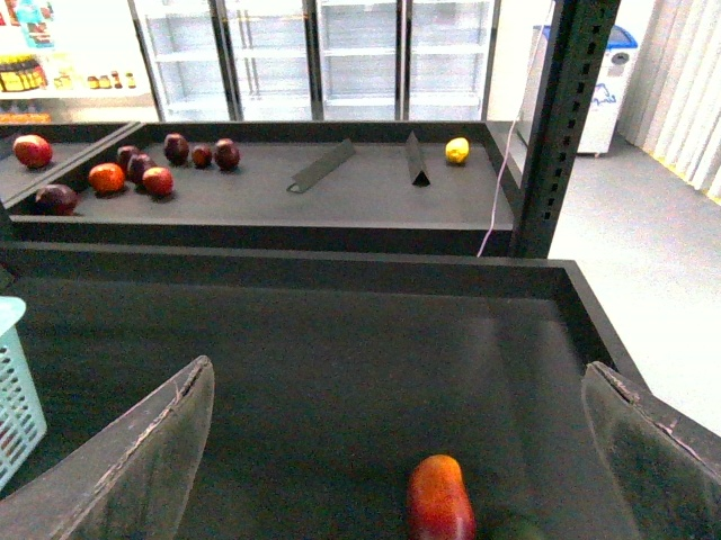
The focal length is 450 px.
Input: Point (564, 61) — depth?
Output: Its depth is about 60.2 centimetres.
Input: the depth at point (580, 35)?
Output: Maybe 57.9 centimetres.
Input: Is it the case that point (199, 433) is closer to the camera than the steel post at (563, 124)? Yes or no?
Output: Yes
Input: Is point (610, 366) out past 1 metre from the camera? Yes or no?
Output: No
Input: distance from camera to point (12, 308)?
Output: 49.1 centimetres, roughly.
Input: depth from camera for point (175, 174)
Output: 128.0 centimetres.
